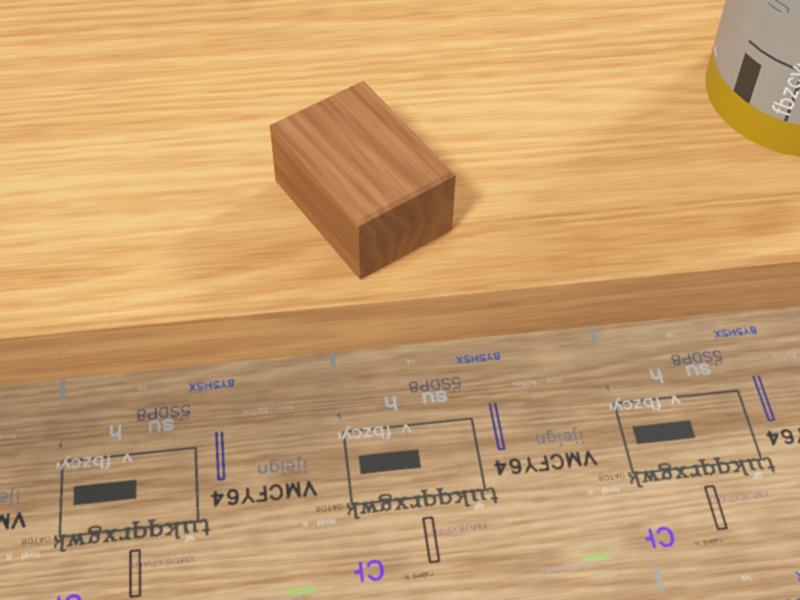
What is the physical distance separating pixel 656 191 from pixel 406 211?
0.312 feet

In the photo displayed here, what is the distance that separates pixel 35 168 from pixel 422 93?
141 millimetres

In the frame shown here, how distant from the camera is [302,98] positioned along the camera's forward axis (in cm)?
45.5

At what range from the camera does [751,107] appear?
1.427ft

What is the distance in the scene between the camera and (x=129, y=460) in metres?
1.36

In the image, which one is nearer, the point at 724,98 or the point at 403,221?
the point at 403,221

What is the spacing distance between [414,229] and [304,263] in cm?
3.8

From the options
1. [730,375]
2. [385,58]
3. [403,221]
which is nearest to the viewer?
[403,221]

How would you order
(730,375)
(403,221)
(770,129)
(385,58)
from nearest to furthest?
(403,221) < (770,129) < (385,58) < (730,375)

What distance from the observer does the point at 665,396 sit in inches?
55.90

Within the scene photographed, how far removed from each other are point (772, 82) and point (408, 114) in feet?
0.42

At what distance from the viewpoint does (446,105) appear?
454 millimetres

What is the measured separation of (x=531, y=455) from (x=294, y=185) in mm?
997

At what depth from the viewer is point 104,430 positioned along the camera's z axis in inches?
54.56

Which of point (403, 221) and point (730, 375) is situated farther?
point (730, 375)

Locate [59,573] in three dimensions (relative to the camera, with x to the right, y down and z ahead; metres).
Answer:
(-0.352, 0.283, 1.284)

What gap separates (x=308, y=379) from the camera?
142.9 centimetres

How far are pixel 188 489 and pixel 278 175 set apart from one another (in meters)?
0.97

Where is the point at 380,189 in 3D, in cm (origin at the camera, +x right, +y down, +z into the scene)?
(-0.6, -3.5, 39.0)

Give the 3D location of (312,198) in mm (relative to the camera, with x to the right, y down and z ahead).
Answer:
(-29, -33, 406)

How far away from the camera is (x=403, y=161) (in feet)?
1.30

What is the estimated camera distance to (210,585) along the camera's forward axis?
50.30 inches
